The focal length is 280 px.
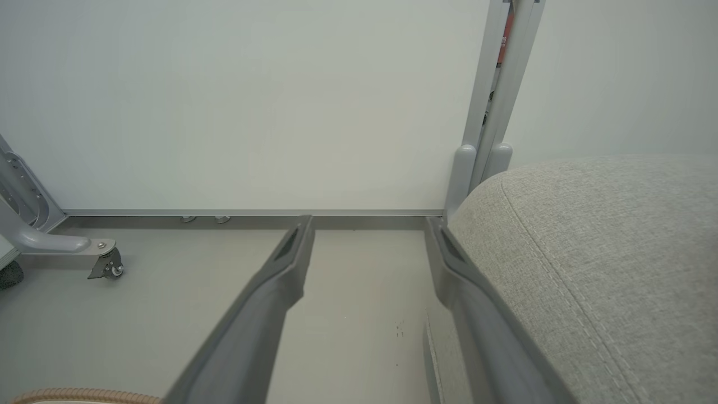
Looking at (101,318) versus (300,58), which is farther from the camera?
(101,318)

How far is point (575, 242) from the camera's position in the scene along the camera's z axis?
0.603ft

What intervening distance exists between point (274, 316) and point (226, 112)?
517 mm

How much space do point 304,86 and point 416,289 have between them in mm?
433

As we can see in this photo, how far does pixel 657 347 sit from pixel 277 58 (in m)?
0.524

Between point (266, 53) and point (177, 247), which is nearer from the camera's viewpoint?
point (266, 53)

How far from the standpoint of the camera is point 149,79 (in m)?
0.468

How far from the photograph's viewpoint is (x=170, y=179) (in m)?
0.591

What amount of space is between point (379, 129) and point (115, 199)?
2.061ft

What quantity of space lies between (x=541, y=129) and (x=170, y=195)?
78.5 centimetres

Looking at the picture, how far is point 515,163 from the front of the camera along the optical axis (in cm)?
55.5

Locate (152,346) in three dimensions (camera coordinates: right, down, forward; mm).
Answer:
(-356, 253, 463)

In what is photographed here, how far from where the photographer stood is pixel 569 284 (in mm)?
168

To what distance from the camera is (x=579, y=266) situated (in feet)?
0.562

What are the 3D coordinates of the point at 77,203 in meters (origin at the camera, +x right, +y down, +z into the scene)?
(-0.675, 0.008, 0.636)

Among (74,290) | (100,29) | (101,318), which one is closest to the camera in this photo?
(100,29)

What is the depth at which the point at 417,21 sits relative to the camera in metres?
0.415

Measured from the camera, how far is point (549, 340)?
15.9 centimetres

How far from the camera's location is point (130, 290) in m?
0.557

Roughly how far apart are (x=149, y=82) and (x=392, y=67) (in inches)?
16.68

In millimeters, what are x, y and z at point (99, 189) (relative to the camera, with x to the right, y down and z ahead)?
(-592, -25, 611)

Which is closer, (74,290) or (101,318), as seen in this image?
(101,318)

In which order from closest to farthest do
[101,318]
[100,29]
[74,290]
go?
[100,29] < [101,318] < [74,290]
